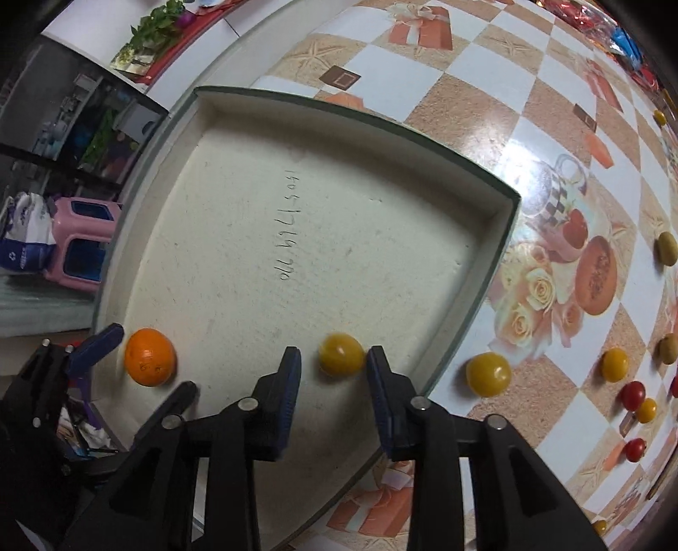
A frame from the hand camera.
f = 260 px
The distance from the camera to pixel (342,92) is 14.1 cm.
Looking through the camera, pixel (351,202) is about 13.2 cm away.
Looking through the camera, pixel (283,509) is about 13.8 cm away.
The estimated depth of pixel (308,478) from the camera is 13.4 cm.
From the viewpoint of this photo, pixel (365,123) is 10.8 cm away.
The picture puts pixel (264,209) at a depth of 14.2 cm.
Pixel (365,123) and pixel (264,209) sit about 7.4 cm from each other.
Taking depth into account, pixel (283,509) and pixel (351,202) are 21.1 cm apart.
